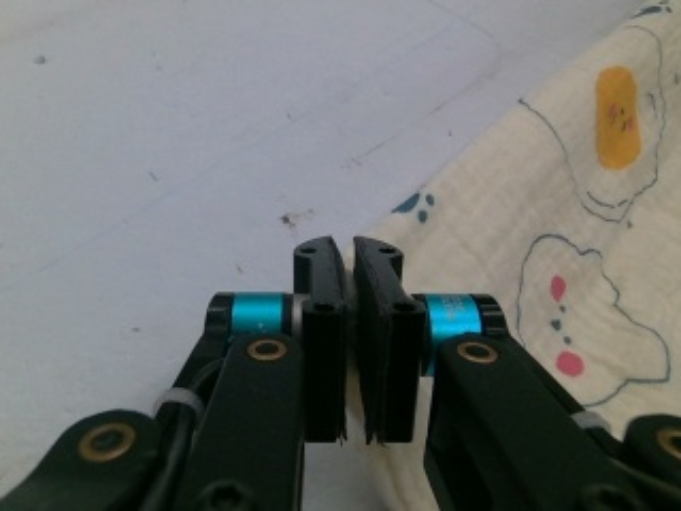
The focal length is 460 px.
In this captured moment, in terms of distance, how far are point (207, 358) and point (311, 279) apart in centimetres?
2.6

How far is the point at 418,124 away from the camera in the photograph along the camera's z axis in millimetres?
211

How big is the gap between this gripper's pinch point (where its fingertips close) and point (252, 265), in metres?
0.055

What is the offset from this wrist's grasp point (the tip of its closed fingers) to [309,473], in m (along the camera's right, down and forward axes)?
(-0.008, 0.052, 0.011)

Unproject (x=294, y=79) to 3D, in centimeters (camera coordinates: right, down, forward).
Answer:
(-2.2, -8.4, 22.1)

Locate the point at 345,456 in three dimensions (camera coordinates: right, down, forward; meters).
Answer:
(0.001, 0.056, 0.128)

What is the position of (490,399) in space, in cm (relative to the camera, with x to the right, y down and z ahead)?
(1.9, 1.9, 6.3)

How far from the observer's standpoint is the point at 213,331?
80mm

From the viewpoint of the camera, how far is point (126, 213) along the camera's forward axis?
16.6 centimetres

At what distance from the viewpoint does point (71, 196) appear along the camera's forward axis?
0.552ft

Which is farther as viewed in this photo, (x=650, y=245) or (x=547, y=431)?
(x=650, y=245)

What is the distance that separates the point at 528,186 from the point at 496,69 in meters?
0.116

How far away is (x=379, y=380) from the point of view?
3.22 inches

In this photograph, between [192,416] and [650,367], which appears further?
[650,367]

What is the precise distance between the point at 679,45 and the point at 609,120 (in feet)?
0.185

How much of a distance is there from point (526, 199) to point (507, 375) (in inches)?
3.84

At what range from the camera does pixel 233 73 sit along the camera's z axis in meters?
0.219

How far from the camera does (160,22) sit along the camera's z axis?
0.782ft

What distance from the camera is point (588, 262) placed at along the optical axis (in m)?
0.170

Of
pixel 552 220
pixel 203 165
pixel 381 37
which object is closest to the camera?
pixel 552 220

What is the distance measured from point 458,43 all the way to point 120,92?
0.175 metres

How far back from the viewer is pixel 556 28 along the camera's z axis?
270 millimetres

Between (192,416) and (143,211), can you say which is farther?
(143,211)

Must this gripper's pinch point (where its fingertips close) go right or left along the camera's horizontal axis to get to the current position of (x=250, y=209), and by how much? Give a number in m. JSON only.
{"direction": "left", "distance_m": 0.034}

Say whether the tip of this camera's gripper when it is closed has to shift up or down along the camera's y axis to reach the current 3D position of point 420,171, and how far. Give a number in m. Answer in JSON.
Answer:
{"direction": "up", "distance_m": 0.042}

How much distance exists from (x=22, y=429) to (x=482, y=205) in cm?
14.6

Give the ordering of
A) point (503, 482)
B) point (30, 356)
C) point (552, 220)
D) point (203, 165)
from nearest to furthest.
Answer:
point (503, 482)
point (30, 356)
point (552, 220)
point (203, 165)
